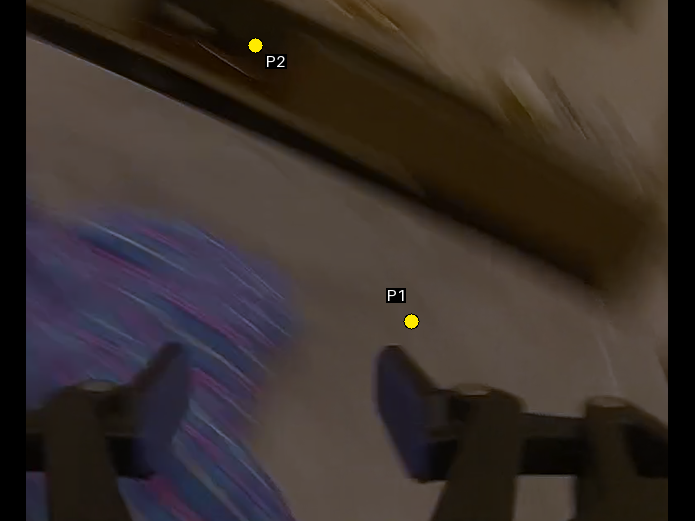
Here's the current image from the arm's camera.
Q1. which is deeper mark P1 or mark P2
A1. Mark P2, by depth.

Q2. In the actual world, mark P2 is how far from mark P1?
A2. Around 1.53m.

